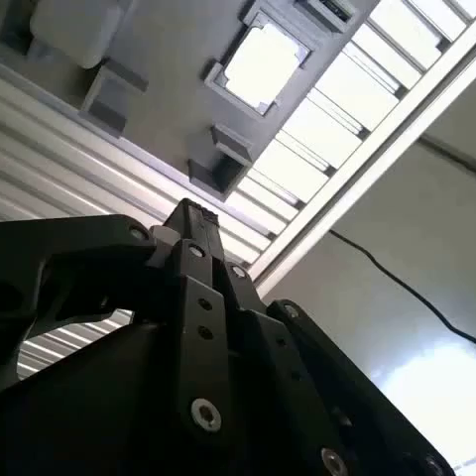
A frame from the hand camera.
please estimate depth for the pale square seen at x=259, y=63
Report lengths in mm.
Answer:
Close to 276 millimetres.
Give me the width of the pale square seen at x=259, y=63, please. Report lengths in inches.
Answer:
I'd estimate 1.7 inches.
